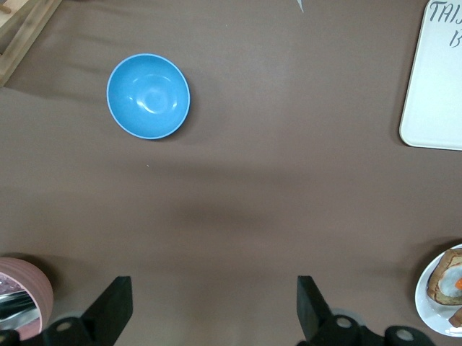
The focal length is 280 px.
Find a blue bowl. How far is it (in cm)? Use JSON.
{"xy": [148, 96], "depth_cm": 49.4}
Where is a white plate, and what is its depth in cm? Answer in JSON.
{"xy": [435, 313], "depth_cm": 59.6}
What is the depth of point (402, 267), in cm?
59.0
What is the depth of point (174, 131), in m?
0.472
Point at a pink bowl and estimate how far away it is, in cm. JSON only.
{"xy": [19, 270], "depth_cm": 50.7}
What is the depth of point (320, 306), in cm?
11.6
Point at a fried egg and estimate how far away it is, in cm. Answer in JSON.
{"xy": [450, 284], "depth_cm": 55.5}
